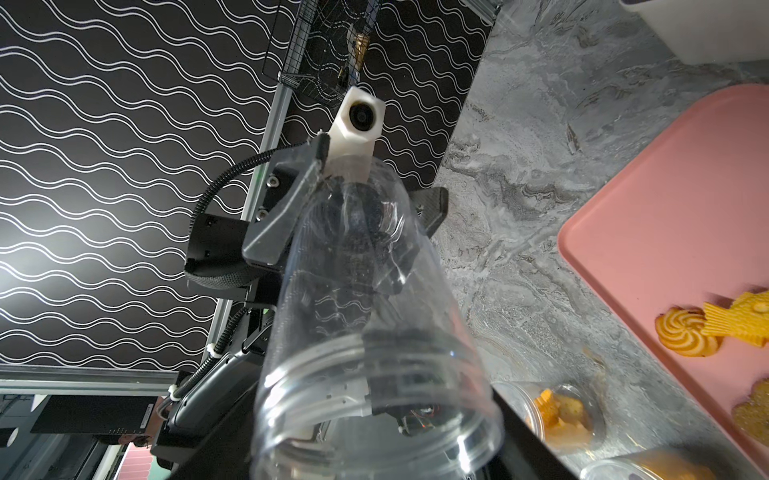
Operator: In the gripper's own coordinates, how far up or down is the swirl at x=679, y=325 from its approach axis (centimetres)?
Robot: 9.6 cm down
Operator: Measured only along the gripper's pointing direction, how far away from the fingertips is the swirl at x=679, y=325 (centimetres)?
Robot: 13.0 cm
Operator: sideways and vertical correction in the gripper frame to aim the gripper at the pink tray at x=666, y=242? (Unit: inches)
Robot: 12.1 in right and 1.8 in down
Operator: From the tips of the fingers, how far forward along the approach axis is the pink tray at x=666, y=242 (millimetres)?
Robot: 190 mm
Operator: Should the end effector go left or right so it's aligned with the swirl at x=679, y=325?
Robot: Right
